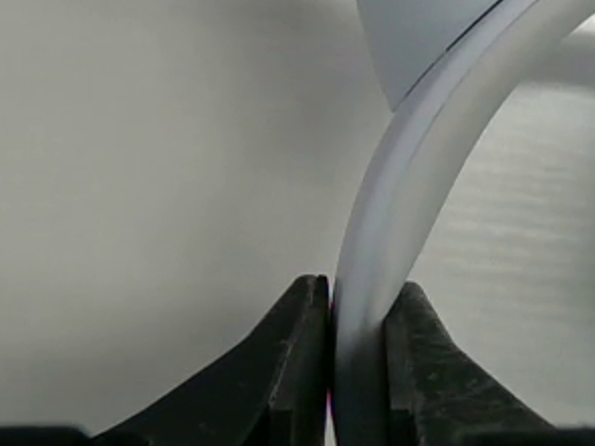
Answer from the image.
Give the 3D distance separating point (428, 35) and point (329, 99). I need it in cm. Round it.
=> 8 centimetres.
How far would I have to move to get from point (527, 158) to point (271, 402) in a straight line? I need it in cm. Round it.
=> 14 centimetres.
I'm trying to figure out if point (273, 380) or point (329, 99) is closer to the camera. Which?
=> Point (273, 380).
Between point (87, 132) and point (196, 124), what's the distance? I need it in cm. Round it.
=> 3 centimetres.
